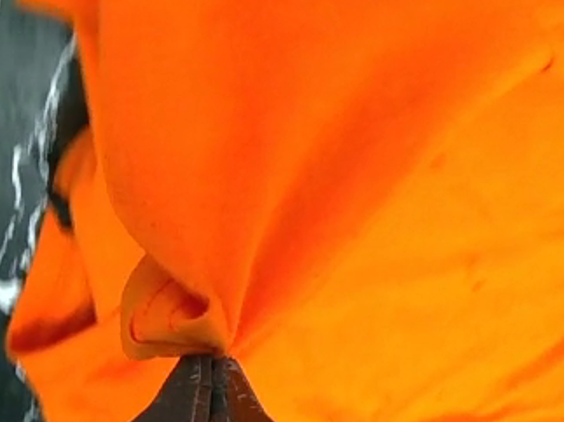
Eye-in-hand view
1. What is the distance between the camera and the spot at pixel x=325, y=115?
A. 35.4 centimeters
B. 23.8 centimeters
B
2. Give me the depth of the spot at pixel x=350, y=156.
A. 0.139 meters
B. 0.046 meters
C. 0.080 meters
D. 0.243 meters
D
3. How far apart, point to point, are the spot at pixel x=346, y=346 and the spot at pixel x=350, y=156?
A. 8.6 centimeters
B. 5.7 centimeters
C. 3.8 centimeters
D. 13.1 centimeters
D
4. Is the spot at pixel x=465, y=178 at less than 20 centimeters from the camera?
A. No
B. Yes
A
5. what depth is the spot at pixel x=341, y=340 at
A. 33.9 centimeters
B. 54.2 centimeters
A
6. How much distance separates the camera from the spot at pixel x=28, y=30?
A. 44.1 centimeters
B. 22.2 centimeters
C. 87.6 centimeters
B
